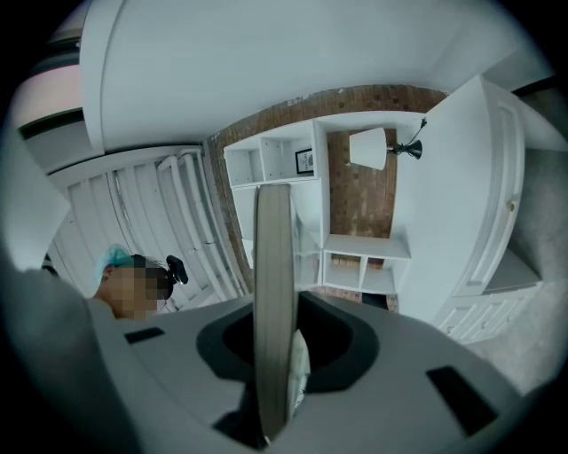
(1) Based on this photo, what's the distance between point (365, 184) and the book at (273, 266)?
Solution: 93.2 centimeters or so.
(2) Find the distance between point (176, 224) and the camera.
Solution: That's 135.0 centimeters.
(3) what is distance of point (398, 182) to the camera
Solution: I'd estimate 62.5 centimeters.
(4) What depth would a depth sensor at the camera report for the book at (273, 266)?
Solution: 7.2 centimeters from the camera.
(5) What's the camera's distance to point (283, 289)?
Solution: Looks like 7.0 centimeters.
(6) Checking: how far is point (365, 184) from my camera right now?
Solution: Estimated at 78.6 centimeters.
